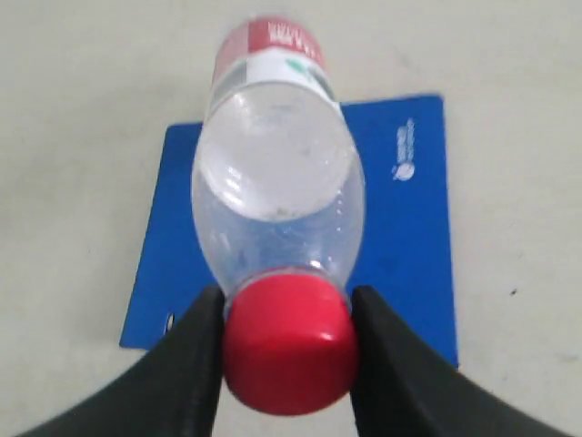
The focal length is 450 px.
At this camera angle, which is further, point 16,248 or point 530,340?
point 16,248

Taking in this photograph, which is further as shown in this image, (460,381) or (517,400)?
(517,400)

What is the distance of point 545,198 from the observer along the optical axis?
249mm

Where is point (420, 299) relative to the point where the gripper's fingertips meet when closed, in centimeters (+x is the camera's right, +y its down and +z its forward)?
(7.0, 2.0, 11.9)

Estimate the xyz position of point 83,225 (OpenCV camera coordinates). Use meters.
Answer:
(-0.154, 0.018, 0.337)

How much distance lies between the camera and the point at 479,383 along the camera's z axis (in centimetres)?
22.9

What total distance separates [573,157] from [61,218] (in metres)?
0.347

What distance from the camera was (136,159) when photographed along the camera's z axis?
34.4cm

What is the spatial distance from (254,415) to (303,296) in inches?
7.39

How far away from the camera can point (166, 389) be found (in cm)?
7.4

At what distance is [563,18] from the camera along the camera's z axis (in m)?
0.279

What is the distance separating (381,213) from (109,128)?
0.764 ft

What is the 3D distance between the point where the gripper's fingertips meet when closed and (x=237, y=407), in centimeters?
16.8

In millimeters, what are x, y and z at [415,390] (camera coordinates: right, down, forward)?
(20, 30, 72)

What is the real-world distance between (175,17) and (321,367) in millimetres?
359

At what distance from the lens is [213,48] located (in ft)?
1.173

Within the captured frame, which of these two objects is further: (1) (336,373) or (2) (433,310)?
(2) (433,310)

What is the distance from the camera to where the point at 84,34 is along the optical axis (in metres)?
0.411

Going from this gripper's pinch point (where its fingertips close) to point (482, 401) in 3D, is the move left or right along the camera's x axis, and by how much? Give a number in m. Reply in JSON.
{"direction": "right", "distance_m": 0.030}

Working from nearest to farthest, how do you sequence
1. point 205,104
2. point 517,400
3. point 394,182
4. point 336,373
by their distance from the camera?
1. point 336,373
2. point 517,400
3. point 394,182
4. point 205,104

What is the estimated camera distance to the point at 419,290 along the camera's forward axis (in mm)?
240

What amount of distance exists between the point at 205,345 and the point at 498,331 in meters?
0.194

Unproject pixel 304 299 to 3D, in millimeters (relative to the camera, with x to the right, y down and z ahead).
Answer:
(3, 22, 99)

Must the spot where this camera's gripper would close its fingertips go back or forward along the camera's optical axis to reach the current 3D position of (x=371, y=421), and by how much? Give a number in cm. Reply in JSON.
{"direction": "back", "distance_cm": 2.5}

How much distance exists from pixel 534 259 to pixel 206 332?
0.208 meters

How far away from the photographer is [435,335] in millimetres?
233

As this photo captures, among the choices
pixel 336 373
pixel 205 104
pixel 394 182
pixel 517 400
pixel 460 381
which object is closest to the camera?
pixel 460 381
